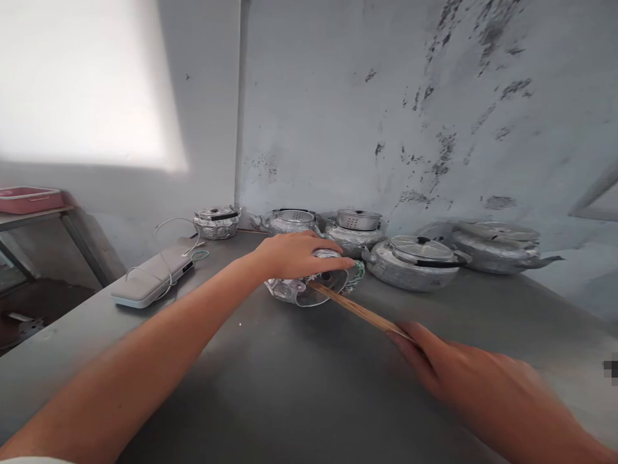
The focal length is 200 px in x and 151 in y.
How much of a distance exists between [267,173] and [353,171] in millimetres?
237

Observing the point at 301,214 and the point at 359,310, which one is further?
the point at 301,214

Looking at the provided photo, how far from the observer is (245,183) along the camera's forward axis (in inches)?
24.44

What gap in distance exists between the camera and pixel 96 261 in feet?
3.076

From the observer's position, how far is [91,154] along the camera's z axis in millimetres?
572

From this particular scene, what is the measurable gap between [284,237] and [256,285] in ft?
0.352

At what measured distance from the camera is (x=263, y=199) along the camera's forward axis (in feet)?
2.147

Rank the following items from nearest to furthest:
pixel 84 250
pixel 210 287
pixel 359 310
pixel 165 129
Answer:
1. pixel 210 287
2. pixel 359 310
3. pixel 165 129
4. pixel 84 250

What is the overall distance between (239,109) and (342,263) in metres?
0.554

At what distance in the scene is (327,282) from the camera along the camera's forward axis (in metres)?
0.410

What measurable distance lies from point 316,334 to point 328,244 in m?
0.181

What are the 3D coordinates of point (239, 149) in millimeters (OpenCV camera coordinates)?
(-197, -315, 548)

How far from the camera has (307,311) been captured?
0.362 m

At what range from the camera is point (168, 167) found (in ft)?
1.939

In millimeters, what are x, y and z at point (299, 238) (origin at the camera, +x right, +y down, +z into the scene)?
(-15, 13, 295)

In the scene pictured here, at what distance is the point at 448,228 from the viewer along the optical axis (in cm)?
69.0

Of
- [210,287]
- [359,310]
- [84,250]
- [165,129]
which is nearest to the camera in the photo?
[210,287]

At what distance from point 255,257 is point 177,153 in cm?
60.4

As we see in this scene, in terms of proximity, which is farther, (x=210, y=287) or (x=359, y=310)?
(x=359, y=310)

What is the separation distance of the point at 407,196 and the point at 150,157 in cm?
81.3

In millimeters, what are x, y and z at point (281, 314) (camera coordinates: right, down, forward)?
(-47, 186, 341)

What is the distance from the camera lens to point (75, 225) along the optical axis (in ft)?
2.531
